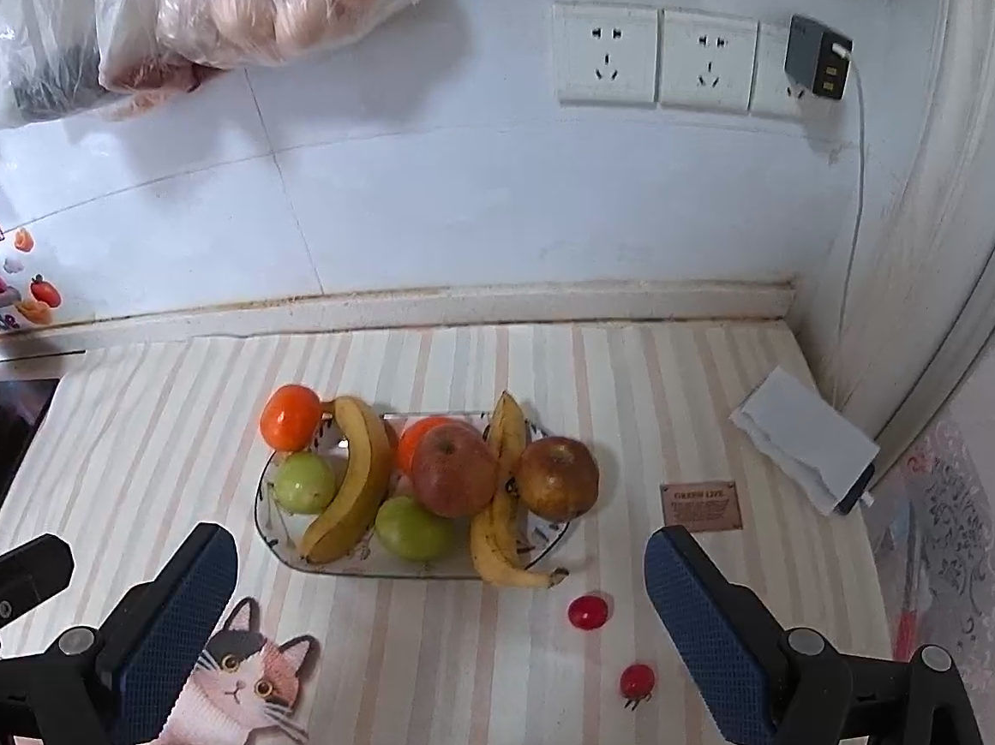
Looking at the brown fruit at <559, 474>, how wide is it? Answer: Around 6.1 cm.
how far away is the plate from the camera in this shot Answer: Around 43.9 cm.
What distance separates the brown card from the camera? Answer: Around 41.3 cm.
